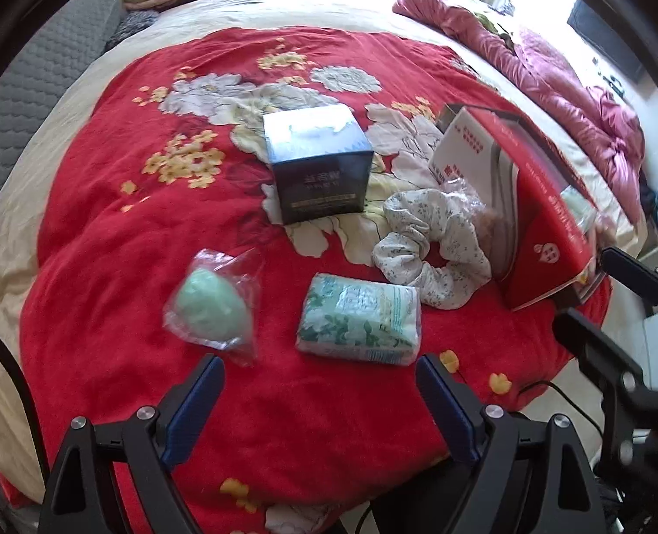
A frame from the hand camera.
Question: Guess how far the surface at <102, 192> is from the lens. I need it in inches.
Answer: 7.9 in

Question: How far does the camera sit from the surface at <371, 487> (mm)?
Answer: 138 mm

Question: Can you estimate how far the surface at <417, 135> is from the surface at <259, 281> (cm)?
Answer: 25.1 cm

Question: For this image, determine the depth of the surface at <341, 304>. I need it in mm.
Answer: 167 mm

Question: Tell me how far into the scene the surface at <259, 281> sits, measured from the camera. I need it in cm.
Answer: 19.4 cm

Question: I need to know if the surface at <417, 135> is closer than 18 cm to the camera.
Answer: No

